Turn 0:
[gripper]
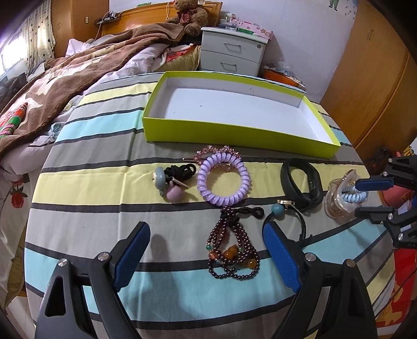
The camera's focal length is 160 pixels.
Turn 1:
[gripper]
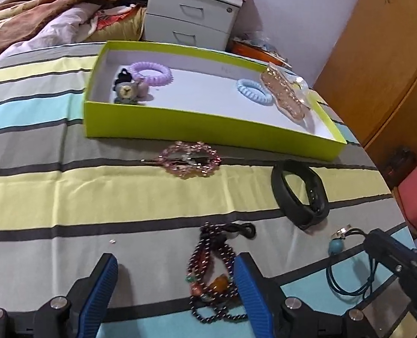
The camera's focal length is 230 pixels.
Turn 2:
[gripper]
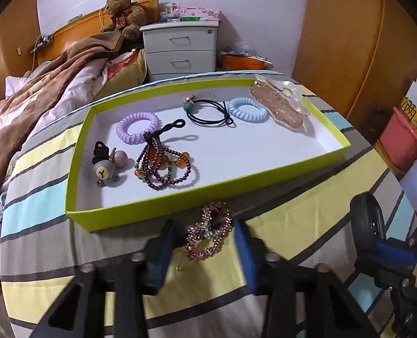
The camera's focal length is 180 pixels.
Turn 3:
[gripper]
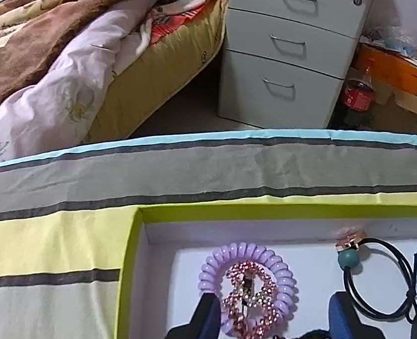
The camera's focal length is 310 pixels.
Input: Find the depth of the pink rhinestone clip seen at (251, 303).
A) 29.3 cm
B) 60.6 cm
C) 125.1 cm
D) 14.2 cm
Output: D
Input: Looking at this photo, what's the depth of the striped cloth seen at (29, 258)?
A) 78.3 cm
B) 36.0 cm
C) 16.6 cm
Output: C
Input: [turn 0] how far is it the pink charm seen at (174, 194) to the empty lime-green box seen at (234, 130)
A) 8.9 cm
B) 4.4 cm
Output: A
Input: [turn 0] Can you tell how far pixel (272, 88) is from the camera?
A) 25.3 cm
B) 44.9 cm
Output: A
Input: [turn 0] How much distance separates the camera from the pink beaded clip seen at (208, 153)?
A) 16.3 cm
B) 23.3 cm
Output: A
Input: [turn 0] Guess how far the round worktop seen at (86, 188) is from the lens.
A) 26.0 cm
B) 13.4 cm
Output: B
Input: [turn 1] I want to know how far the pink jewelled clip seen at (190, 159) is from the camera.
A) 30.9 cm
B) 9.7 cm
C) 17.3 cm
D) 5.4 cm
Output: C
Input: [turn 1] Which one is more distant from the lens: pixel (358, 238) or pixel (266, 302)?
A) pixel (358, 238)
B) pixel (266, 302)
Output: A
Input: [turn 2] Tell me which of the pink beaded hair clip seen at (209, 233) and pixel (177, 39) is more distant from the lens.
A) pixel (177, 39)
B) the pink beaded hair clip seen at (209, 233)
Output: A
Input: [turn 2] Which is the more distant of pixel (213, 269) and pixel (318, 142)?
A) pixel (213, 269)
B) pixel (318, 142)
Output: B
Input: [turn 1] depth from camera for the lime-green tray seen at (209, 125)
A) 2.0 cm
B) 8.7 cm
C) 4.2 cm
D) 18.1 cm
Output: D
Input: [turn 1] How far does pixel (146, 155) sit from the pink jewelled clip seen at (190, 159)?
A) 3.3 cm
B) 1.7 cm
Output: A
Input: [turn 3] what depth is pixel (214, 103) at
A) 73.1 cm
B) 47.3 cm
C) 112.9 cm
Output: C
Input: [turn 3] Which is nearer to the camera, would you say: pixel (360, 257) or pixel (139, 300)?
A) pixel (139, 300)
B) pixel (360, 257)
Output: A
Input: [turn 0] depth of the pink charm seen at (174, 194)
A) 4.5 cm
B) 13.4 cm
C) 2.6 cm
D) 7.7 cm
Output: B
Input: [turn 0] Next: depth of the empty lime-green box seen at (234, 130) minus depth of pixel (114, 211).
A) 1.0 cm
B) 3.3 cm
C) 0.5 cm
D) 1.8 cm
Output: B
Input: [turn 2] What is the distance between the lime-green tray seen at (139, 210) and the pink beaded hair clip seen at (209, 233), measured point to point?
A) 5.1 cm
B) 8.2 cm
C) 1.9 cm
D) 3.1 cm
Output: A
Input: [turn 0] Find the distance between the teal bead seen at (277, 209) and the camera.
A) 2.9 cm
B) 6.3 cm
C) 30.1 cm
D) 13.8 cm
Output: D
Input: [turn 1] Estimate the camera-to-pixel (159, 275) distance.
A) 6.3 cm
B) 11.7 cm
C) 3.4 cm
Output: B
